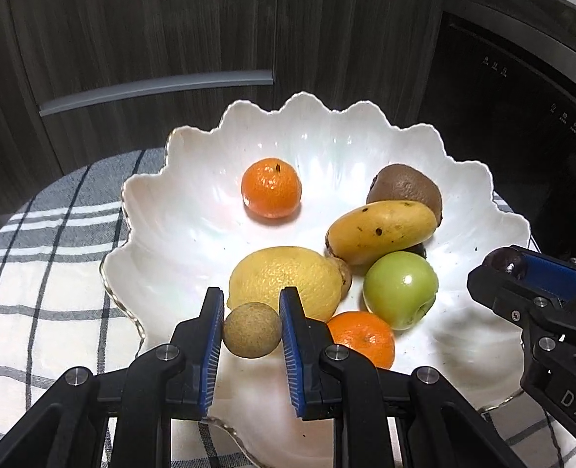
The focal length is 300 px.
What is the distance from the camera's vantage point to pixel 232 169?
0.233 meters

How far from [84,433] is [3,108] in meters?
0.828

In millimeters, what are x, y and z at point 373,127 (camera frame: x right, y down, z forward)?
(80, -96, 257)

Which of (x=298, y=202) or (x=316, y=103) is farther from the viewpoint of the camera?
(x=316, y=103)

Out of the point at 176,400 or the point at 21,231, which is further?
the point at 21,231

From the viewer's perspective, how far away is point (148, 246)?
163mm

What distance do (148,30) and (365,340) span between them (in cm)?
63.9

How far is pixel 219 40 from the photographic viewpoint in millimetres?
518

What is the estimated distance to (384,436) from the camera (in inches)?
1.99

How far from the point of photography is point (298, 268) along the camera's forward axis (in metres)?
0.149

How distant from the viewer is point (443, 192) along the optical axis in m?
0.237

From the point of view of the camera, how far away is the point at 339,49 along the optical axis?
58.5 centimetres

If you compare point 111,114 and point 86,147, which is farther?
point 86,147

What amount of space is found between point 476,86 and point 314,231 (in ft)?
1.796

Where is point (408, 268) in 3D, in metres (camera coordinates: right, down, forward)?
(0.070, 0.020, 0.164)

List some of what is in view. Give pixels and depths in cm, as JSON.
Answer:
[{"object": "white scalloped ceramic bowl", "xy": [176, 200], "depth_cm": 19.4}, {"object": "small round tan-brown fruit", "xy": [252, 329], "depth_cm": 10.4}]

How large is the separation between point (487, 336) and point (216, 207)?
0.215 metres

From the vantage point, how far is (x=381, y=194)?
0.211 metres
